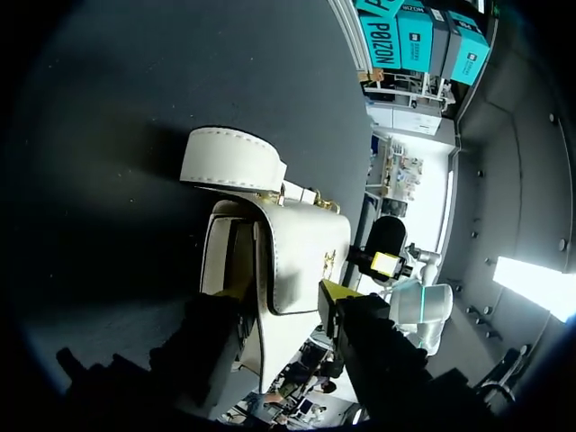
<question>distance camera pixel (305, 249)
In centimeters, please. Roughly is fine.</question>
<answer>The camera is 13 centimeters from pixel (305, 249).</answer>
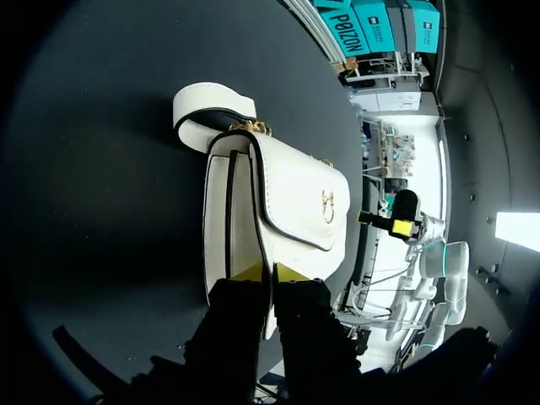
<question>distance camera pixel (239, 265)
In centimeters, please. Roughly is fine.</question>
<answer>The camera is 12 centimeters from pixel (239, 265).</answer>
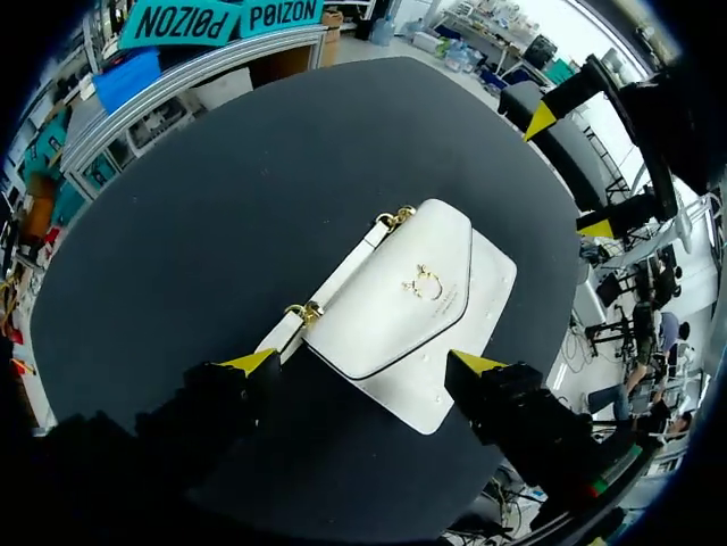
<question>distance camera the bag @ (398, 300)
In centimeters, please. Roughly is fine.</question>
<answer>The camera is 20 centimeters from the bag @ (398, 300).</answer>
